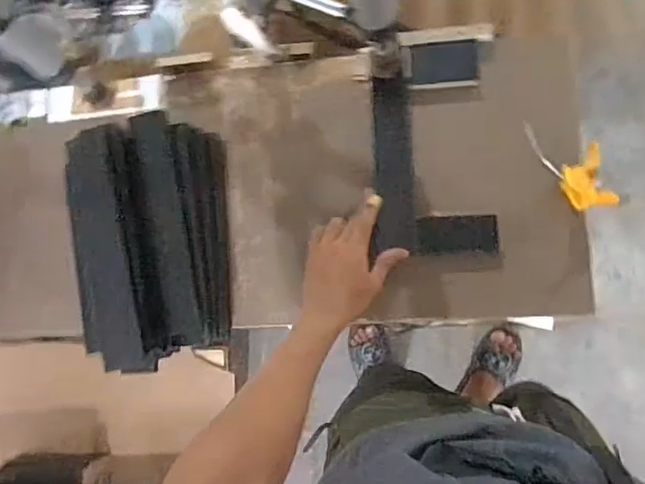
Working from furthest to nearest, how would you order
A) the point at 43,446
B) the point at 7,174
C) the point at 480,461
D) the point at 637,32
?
1. the point at 43,446
2. the point at 637,32
3. the point at 7,174
4. the point at 480,461

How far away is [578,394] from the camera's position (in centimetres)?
147.8

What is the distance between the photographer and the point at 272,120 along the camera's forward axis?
0.772 meters

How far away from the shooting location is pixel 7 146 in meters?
0.853

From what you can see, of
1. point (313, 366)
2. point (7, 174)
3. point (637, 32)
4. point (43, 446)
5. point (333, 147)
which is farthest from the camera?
point (43, 446)

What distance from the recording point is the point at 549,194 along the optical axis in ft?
2.407

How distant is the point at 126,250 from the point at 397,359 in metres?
1.056

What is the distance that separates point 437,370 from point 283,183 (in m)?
0.955

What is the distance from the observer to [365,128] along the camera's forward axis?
739mm

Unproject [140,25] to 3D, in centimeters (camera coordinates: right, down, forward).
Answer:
(-30.3, -36.0, 87.3)

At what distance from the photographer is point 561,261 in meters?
0.744

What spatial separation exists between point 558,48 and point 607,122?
3.588ft

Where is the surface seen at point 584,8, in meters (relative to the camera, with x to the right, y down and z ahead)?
(0.816, -0.727, 1.638)

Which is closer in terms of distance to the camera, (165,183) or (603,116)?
(165,183)

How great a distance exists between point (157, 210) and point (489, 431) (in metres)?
0.463

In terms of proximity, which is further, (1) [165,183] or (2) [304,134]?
(2) [304,134]

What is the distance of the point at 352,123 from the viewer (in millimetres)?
746

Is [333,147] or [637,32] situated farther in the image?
[637,32]

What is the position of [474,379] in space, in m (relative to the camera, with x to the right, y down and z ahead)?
(0.434, 0.391, 1.497)

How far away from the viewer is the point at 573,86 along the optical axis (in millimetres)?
720

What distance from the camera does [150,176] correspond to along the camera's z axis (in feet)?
2.199

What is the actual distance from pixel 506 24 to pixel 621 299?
0.859 metres

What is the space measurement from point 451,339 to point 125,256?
1118mm
